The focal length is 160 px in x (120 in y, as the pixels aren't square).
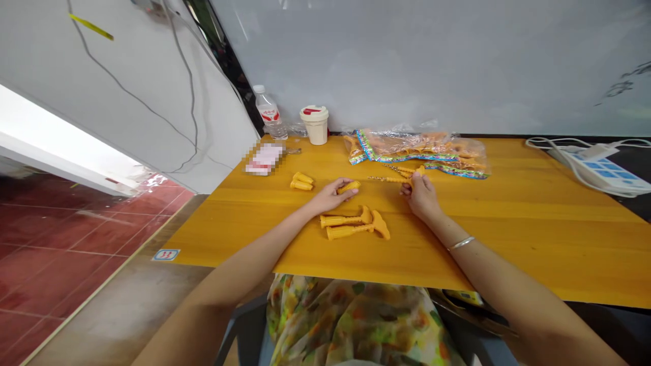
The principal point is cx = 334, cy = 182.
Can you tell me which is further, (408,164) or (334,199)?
(408,164)

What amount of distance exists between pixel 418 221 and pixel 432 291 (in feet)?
2.20

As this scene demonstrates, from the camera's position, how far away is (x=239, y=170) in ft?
1.60

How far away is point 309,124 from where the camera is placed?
1.648 ft

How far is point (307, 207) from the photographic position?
31.4 cm

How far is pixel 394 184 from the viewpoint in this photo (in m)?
0.45

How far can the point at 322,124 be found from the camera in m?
0.51

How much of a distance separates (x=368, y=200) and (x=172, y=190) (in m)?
2.10

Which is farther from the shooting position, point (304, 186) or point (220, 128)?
point (220, 128)

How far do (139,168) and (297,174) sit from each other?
6.963 ft

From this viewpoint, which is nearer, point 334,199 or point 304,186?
point 334,199

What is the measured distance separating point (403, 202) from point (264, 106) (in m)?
0.55

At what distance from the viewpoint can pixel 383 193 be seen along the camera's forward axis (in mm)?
425

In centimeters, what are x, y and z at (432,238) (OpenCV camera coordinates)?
(19.9, 15.1, 32.6)

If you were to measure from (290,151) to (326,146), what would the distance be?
13.3 centimetres

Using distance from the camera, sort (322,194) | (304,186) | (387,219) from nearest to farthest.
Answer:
(322,194)
(387,219)
(304,186)

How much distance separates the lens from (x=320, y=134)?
0.54 m

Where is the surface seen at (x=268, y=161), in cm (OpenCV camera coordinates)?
(-21.8, -8.9, 52.5)

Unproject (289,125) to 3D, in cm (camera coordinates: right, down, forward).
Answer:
(-17.7, -28.7, 61.5)

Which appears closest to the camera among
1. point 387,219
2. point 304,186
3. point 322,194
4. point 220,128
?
point 322,194

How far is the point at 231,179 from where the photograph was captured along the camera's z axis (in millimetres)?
459

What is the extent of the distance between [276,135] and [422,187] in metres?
0.53

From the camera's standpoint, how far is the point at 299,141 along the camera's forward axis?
2.002 feet
